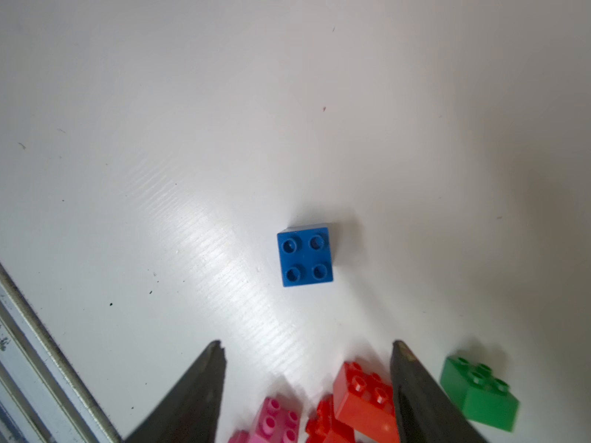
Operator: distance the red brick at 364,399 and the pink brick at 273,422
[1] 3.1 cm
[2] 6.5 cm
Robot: [2] 6.5 cm
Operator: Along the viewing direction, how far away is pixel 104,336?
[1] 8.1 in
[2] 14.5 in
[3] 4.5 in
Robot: [1] 8.1 in
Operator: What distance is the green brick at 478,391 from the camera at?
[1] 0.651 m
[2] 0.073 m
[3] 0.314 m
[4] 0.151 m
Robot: [4] 0.151 m
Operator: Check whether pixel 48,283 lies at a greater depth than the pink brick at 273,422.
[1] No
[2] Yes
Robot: [2] Yes
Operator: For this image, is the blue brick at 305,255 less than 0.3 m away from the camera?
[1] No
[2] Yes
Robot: [2] Yes
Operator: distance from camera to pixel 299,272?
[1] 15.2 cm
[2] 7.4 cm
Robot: [1] 15.2 cm
